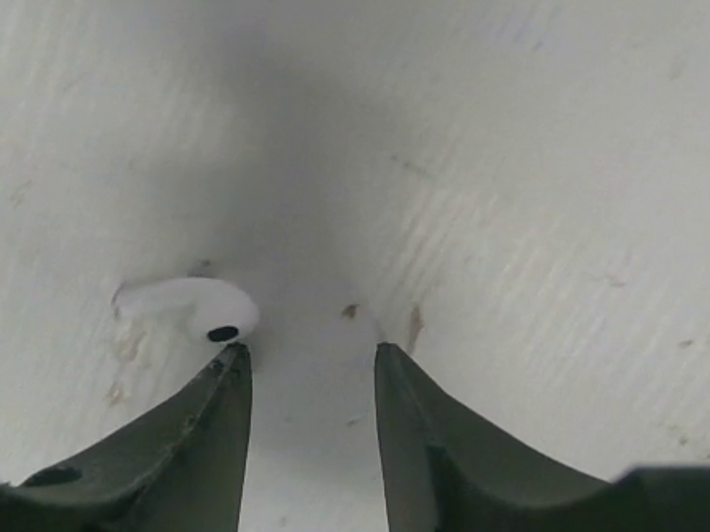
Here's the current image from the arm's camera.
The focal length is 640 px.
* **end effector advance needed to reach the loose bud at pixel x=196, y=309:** 0.8 cm
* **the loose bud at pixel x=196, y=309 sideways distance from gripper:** 2.7 cm to the left
